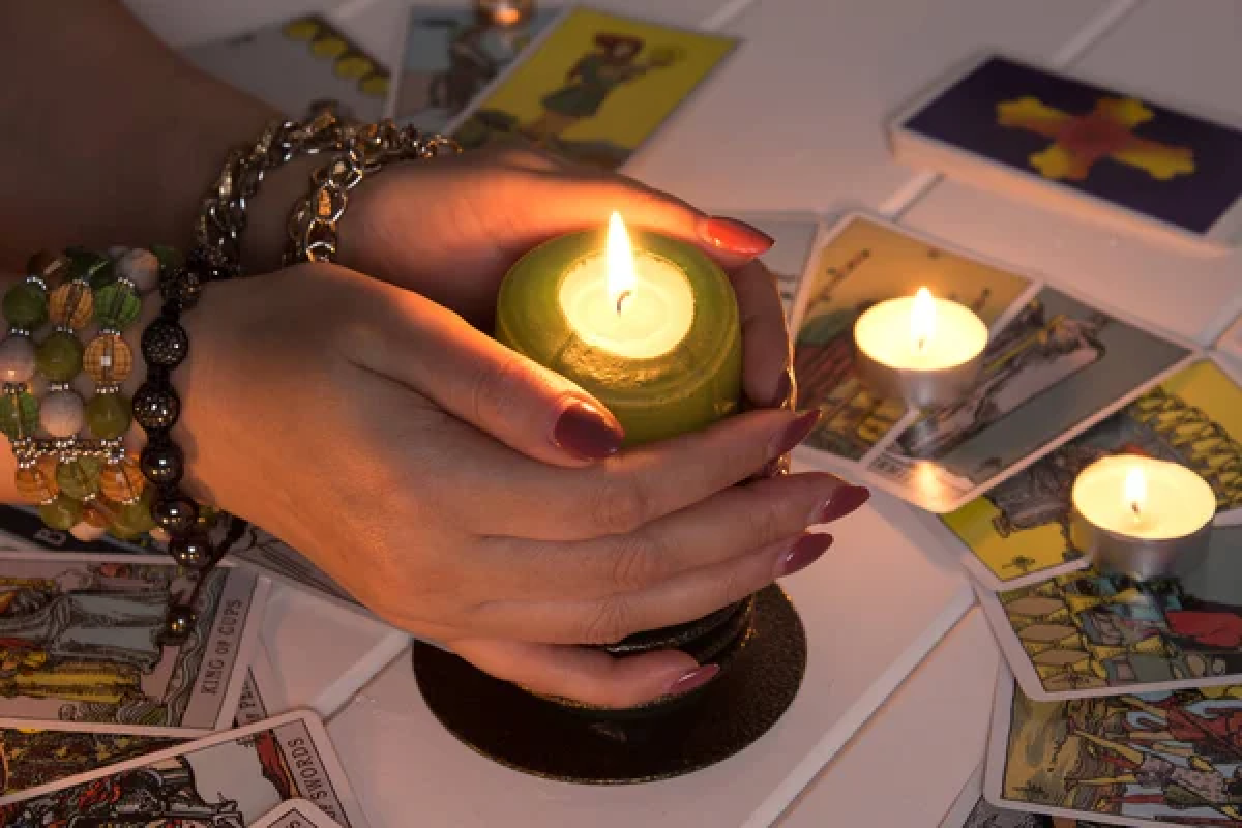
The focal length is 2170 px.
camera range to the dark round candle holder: 53 cm
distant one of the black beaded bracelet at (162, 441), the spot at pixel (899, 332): the spot at pixel (899, 332)
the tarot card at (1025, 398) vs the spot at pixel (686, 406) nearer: the spot at pixel (686, 406)
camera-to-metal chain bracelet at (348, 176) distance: 59 cm
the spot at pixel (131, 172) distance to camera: 63 cm
